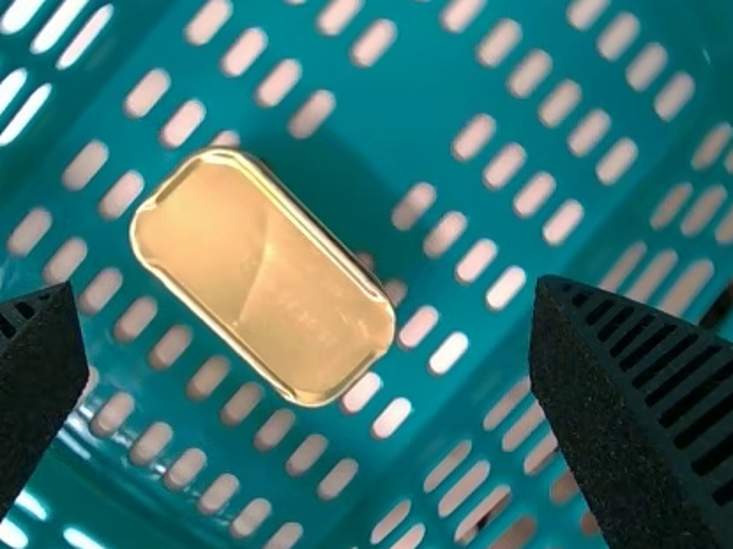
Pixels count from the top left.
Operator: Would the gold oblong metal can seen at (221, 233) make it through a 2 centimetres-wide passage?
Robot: No.
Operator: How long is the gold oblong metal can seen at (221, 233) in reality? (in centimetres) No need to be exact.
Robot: ~9 centimetres.
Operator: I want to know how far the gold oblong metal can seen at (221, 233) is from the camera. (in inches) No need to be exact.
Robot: ~9 inches.
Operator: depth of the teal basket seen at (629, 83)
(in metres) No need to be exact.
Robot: ~0.28 metres.
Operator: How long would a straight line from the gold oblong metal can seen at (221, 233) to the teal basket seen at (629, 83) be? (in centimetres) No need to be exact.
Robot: ~18 centimetres.
